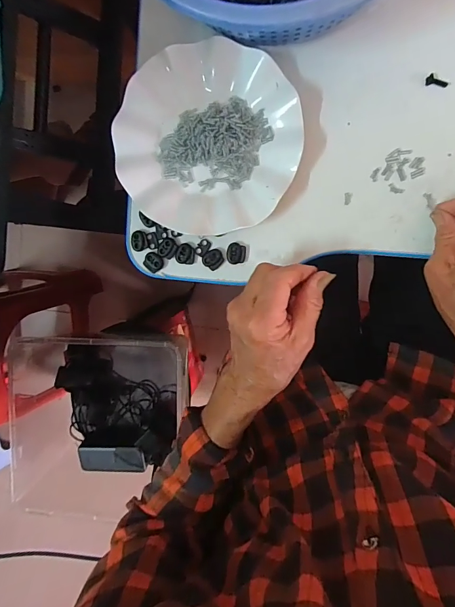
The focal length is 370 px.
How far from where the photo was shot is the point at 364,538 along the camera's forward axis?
279mm

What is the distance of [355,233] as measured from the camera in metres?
0.351

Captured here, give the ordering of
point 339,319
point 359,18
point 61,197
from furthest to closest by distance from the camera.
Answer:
point 339,319 > point 61,197 > point 359,18

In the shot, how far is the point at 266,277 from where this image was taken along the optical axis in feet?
1.012

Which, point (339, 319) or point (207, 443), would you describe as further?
point (339, 319)

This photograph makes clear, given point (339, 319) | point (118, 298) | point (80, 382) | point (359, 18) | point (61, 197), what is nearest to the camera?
point (359, 18)

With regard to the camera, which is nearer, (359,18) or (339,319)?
(359,18)

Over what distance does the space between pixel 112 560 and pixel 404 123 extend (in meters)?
0.463

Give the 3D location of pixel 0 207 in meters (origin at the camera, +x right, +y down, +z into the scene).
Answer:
(-0.199, -0.085, 0.306)

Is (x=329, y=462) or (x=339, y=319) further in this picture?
(x=339, y=319)

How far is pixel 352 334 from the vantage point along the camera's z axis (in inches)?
20.72

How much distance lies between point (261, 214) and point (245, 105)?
0.113m

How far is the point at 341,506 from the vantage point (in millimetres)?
313

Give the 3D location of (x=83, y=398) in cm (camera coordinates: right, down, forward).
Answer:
(-28.5, 18.2, 73.8)

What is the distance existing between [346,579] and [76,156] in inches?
20.82

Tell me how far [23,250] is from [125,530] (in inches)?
40.94

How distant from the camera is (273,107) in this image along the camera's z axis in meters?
0.332

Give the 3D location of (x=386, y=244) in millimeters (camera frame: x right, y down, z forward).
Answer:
(150, -58, 346)

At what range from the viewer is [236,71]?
1.086 feet

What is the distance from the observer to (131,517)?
39.1cm

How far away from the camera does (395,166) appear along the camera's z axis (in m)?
0.336

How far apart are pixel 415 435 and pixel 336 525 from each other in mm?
155

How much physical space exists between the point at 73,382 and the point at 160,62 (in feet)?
1.959
